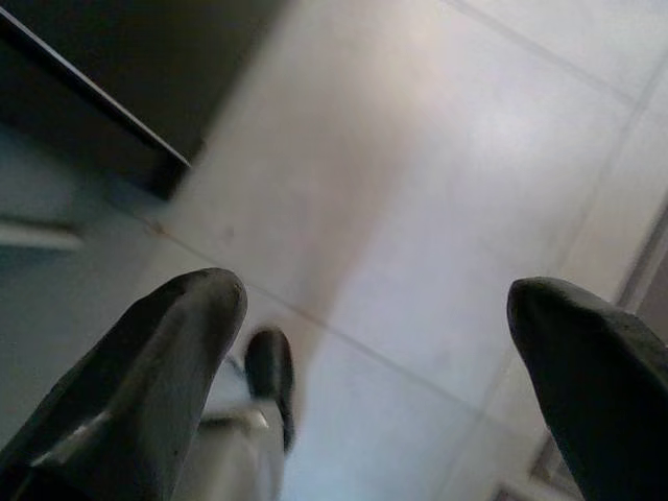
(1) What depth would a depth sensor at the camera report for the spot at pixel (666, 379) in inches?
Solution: 2.4 inches
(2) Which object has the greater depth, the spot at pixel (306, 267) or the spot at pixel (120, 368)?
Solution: The spot at pixel (306, 267)
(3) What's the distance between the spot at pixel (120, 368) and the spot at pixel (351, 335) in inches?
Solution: 25.3 inches
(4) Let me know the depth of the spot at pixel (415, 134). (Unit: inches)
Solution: 27.9 inches
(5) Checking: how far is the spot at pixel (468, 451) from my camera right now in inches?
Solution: 27.2 inches
